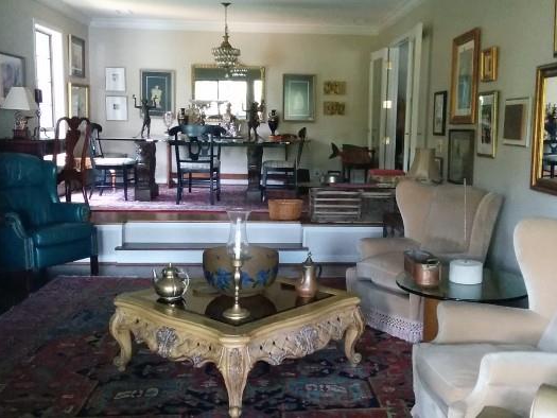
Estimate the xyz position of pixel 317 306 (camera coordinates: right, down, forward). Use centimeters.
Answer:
(19, 46, 290)

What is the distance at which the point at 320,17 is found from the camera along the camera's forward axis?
842 centimetres

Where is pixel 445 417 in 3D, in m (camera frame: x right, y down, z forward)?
(0.60, 0.75, 2.19)

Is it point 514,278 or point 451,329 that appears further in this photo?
point 514,278

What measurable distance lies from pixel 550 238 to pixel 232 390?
1.50 metres

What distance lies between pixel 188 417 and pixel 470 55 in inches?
136

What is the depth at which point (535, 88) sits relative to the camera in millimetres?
3453

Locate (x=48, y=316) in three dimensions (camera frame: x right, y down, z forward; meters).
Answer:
(-1.47, 0.69, 3.95)

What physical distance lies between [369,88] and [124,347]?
6.63 m

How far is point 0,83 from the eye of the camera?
6.11 m

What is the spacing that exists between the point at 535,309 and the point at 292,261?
9.80 ft

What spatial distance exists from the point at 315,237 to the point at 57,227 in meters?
2.16

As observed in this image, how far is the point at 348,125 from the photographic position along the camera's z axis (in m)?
9.50

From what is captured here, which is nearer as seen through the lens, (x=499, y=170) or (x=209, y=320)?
(x=209, y=320)

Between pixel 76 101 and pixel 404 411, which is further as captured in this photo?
pixel 76 101

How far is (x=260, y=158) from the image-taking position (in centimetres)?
778

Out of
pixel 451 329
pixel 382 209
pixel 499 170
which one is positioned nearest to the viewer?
pixel 451 329

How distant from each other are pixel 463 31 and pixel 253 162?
351 centimetres

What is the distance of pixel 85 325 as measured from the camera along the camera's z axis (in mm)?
3799

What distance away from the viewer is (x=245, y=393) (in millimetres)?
2877

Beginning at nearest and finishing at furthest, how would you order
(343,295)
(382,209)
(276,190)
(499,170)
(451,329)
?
(451,329) → (343,295) → (499,170) → (382,209) → (276,190)

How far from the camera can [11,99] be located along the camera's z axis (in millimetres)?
6030

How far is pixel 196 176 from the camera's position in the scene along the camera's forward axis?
8185 millimetres
